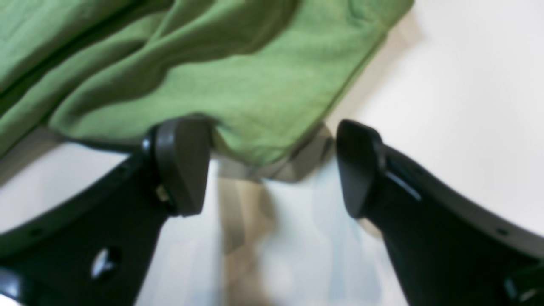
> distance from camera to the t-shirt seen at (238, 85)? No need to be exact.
11 cm.
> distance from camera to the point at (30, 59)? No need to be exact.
13 cm.
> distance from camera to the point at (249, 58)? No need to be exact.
12 cm.
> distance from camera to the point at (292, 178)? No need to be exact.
13 cm.
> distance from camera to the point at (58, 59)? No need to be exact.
13 cm.
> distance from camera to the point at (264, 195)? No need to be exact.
13 cm.
